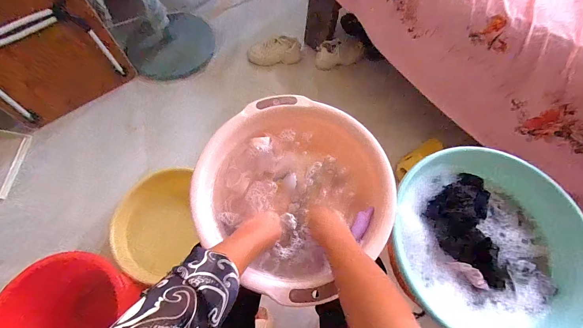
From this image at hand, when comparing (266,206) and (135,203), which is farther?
(135,203)

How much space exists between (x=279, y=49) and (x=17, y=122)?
114.5 cm

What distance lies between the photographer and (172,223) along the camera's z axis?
103.9cm

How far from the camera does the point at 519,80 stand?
79.0 centimetres

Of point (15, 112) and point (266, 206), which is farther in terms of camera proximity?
point (15, 112)

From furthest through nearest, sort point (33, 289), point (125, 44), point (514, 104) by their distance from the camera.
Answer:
point (125, 44) > point (514, 104) > point (33, 289)

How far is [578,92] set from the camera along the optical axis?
72.9 centimetres

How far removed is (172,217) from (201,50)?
2.743 ft

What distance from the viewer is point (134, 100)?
48.95 inches

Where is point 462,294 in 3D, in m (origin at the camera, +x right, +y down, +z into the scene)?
(0.309, 0.235, 0.514)

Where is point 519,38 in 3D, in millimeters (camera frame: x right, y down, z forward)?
(580, -319, 722)

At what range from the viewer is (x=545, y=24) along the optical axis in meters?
0.711

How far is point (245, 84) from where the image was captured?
1.411 metres

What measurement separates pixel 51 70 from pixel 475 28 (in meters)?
1.499

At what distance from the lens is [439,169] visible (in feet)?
1.891

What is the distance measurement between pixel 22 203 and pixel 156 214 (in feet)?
1.664

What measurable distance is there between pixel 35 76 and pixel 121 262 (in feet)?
2.771

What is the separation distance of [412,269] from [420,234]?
6.8cm

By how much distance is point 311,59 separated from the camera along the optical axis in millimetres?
1321

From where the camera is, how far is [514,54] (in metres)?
0.749

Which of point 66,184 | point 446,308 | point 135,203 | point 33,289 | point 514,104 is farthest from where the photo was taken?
point 66,184

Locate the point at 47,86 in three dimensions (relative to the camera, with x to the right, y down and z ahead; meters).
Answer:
(-0.992, -0.314, 1.158)

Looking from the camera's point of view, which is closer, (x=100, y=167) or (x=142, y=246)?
(x=142, y=246)
